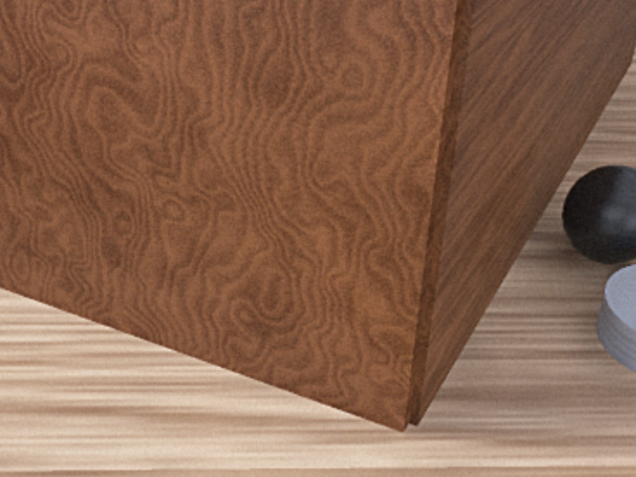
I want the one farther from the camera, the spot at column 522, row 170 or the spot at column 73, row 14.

the spot at column 522, row 170

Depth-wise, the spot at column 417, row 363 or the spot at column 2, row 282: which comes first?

the spot at column 417, row 363

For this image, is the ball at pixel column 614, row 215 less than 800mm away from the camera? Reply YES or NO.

YES

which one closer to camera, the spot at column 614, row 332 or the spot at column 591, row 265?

the spot at column 614, row 332

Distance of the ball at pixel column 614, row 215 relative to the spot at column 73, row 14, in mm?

249mm

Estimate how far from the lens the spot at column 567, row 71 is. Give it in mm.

437mm

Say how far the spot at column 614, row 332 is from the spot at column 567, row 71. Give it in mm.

128mm

